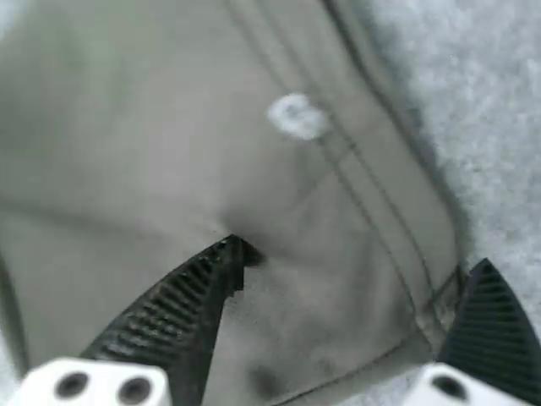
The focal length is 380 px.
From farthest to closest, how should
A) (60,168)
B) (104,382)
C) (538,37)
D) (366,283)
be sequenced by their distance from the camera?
(60,168) → (366,283) → (538,37) → (104,382)

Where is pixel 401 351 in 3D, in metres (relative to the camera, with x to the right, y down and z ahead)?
(0.047, 0.053, 0.134)

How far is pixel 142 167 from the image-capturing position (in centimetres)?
13.9

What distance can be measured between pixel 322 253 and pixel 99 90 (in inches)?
3.83

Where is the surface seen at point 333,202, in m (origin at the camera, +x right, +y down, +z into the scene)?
(0.022, 0.002, 0.125)

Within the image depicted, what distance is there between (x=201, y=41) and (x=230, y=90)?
20 millimetres

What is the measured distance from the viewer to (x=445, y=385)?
7.4 centimetres

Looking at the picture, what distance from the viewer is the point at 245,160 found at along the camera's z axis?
0.128 meters

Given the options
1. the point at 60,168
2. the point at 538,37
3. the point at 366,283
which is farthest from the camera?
the point at 60,168

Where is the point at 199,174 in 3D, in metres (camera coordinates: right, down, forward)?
(-0.023, -0.008, 0.135)

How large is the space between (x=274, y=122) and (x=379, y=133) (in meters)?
0.033

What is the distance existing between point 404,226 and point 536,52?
5.9 cm

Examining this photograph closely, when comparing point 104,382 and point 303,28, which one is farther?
point 303,28

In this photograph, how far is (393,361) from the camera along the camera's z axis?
0.135 m

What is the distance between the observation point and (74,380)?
0.074m

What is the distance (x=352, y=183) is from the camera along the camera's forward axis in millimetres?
122

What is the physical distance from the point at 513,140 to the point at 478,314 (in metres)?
0.052

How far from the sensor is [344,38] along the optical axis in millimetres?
113

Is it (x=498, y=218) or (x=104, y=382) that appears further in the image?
(x=498, y=218)

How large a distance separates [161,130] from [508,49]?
108mm

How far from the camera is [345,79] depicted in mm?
115

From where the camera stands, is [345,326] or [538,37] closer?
[538,37]

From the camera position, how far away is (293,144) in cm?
12.3
